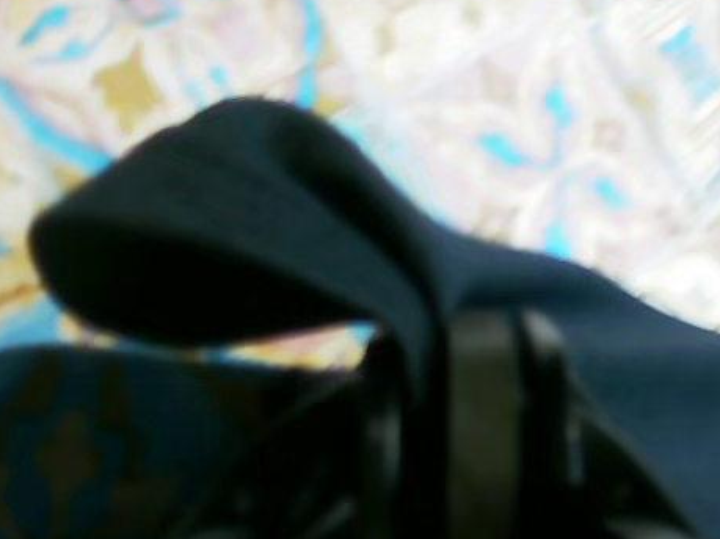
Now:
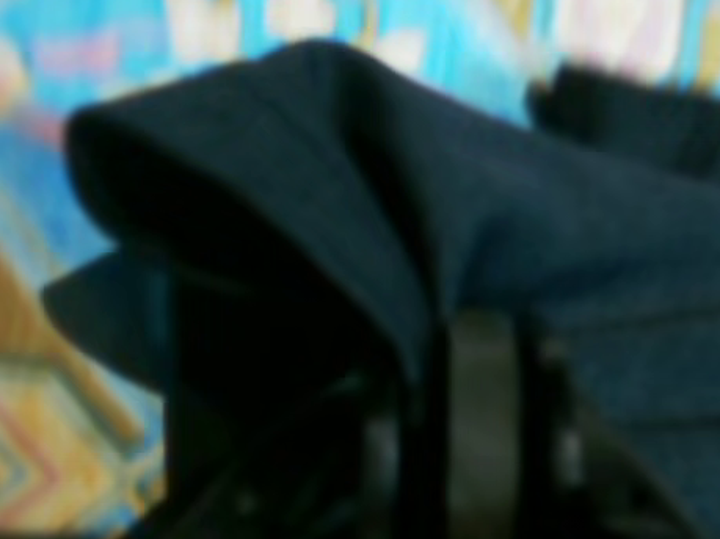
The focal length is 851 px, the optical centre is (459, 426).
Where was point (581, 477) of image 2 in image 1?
on the gripper
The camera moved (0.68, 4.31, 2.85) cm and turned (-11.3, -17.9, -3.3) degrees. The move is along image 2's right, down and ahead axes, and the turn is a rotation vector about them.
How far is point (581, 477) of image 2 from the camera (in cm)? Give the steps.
Same point in image 1: it moves with the camera, so can't triangulate
Depth ≈ 9.1 cm
